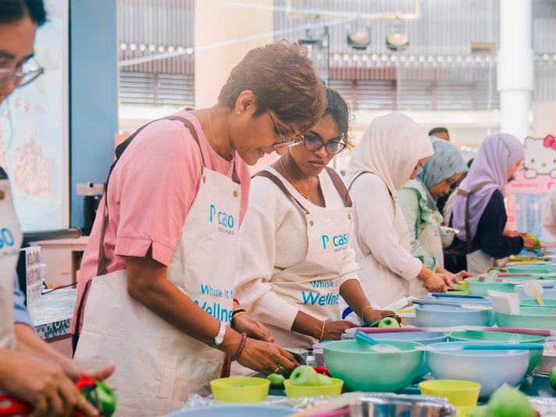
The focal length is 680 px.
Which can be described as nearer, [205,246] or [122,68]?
[205,246]

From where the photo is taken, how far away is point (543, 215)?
6594 mm

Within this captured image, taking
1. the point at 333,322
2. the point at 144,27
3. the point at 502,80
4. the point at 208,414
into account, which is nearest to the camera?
the point at 208,414

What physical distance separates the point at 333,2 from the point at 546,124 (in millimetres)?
3889

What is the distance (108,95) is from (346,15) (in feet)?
22.0

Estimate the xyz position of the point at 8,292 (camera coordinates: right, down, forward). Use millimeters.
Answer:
(-429, 133, 1088)

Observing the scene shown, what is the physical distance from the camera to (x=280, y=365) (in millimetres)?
1591

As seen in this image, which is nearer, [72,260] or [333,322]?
[333,322]

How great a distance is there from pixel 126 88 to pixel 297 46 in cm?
1042

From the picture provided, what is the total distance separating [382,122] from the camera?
3367mm

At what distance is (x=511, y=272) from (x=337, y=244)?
164cm

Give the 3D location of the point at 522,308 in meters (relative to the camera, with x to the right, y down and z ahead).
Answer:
(0.74, 0.30, 2.06)

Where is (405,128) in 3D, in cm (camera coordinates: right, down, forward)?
(62, -39, 334)

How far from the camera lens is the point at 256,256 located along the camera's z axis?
2.14m

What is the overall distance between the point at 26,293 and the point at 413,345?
1717mm

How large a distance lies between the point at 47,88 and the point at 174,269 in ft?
10.7

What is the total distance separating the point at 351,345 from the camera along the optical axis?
1.53 meters

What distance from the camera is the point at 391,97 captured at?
12.8 m

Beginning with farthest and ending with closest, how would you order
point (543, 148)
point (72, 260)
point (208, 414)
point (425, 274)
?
point (543, 148), point (72, 260), point (425, 274), point (208, 414)

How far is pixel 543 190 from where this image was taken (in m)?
7.48

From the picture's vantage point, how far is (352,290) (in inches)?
99.0

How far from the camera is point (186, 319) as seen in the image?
1553mm

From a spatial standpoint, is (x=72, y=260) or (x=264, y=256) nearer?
(x=264, y=256)
